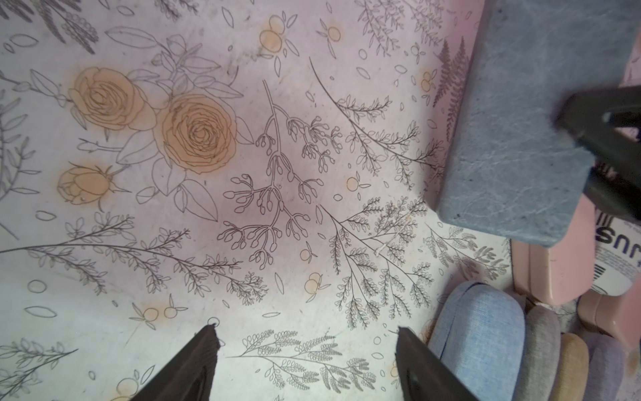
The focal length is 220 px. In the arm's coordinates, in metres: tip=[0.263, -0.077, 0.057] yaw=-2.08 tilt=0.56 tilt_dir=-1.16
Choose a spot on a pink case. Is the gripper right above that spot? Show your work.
Pink case: pixel (553, 273)
Spot straight below the gripper: (285, 288)
Offset right in the picture ~ 0.222 m
Offset up in the picture ~ -0.006 m (measured in the arm's xy plane; from this camera angle, the point appears above the landing spot)
Picture right, in the arm's axes = (cos(yaw), sin(yaw)) = (cos(-2.08), sin(-2.08)) = (-0.487, -0.873)
Picture up, in the arm's axes = (-sin(yaw), cos(yaw)) = (0.873, -0.487)
Move = offset right * picture right + offset up * picture up = 0.222 * (-0.487, -0.873) + (-0.006) * (0.873, -0.487) = (-0.113, -0.191) m
New position = tip + move = (0.263, -0.077) + (-0.113, -0.191) = (0.150, -0.268) m
Length of the move = sqrt((-0.113)**2 + (-0.191)**2) = 0.222 m
Lined up (within 0.02 m)? 0.222 >= 0.02, so no
